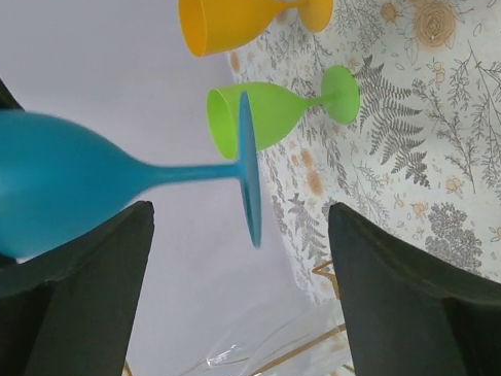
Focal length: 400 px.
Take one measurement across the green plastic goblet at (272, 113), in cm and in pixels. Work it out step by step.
Physical size ≈ 18.5 cm
Edges: (208, 126), (359, 98)
Size in the image = √((359 − 208)² + (126 − 98)²) = 154 px
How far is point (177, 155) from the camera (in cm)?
75.6
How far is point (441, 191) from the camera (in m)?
0.403
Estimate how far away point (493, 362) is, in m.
0.055
